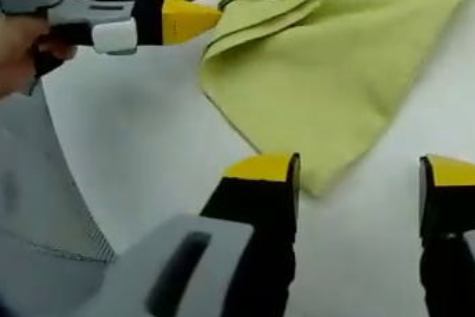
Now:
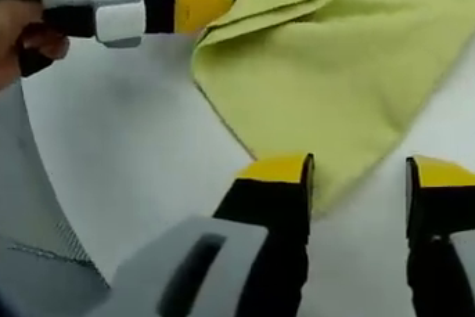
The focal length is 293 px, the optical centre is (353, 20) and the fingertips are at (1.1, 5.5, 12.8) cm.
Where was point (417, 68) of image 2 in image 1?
[402, 59]
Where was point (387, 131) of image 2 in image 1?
[375, 118]
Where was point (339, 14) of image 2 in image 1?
[330, 15]
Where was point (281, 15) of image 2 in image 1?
[276, 21]
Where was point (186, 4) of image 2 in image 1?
[172, 20]
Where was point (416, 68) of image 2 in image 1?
[400, 59]
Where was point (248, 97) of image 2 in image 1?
[250, 99]
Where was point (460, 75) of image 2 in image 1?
[442, 62]
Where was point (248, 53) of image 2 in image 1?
[247, 60]
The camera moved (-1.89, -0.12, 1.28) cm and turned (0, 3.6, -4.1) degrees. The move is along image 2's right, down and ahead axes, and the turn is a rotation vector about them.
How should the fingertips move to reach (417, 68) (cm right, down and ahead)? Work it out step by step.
Same point in image 1: (402, 59)
Lens distortion: small
With the camera's turn undone = (402, 59) rotated by (0, -3.6, 4.1) degrees = (380, 61)
Parallax in x = 380 - 417 = -37 px
Pixels from centre = 380 - 353 = 27 px
Depth = (focal length * move right - pixels from centre * move ahead) / parallax = (293 * (-1.89) - 27 * 1.28) / (-37) = (-553.77 - 34.56) / (-37) = -588.33 / (-37) = 15.9 cm
Right of the camera ~ 3.6 cm
Down from the camera ~ 2.7 cm
From the fingertips = (right, down, depth) - fingertips = (3.6, 2.7, 15.9) - (1.1, 5.5, 12.8) = (2.5, -2.8, 3.1) cm
Would the fingertips close on that exact spot? no
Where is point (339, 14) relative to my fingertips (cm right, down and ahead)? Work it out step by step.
Same point in image 1: (330, 15)
Lens distortion: small
With the camera's turn undone = (330, 15) rotated by (0, -3.6, 4.1) degrees = (312, 13)
Parallax in x = 312 - 339 = -27 px
Pixels from centre = 312 - 353 = -41 px
Depth = (focal length * move right - pixels from centre * move ahead) / parallax = (293 * (-1.89) - (-41) * 1.28) / (-27) = (-553.77 - (-52.48)) / (-27) = -501.29 / (-27) = 18.6 cm
Right of the camera = (x - centre x) * depth / focal length = (339 - 353) * 18.6 / 293 = -0.9 cm
Down from the camera = (y - centre y) * depth / focal length = (14 - 20) * 18.6 / 293 = -0.4 cm
From the fingertips = (right, down, depth) - fingertips = (-0.9, -0.4, 18.6) - (1.1, 5.5, 12.8) = (-2.0, -5.9, 5.8) cm
Would the fingertips close on that exact spot? no
